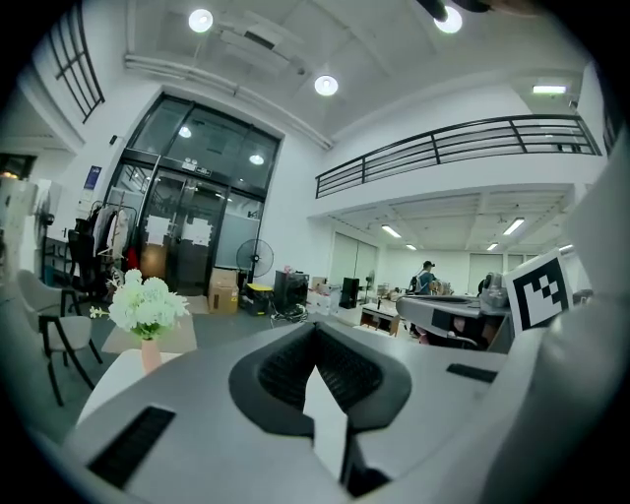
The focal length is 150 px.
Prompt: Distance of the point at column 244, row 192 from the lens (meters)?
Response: 3.605 m

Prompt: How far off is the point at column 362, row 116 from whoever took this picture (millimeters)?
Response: 3477 mm

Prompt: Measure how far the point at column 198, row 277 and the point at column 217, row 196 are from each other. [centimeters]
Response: 197.9 cm

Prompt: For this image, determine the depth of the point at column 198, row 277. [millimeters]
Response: 2961 mm

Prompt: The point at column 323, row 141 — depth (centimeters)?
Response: 447.9 cm

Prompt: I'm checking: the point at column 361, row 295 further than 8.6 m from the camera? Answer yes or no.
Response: No

